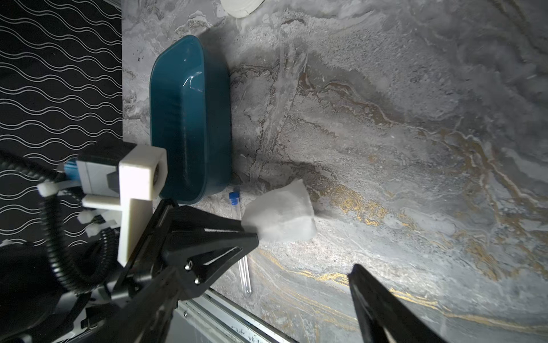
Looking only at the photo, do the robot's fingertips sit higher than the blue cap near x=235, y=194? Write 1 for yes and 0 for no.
0
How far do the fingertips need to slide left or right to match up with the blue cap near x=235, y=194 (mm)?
left: 53 mm
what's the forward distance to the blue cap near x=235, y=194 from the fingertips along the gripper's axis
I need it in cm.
20.5 cm
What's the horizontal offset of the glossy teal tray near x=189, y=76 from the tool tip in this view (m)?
left: 0.157 m
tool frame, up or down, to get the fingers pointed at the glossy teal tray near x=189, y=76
up
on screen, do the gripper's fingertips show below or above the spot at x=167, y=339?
above
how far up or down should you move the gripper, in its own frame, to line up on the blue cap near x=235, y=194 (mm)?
down: 92 mm
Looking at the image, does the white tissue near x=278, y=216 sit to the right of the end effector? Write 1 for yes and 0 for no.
1
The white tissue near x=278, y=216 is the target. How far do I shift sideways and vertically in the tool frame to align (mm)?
right: 12 mm; down: 38 mm
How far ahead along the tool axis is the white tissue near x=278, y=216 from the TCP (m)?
0.089 m
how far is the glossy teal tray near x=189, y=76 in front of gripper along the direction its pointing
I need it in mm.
358 mm
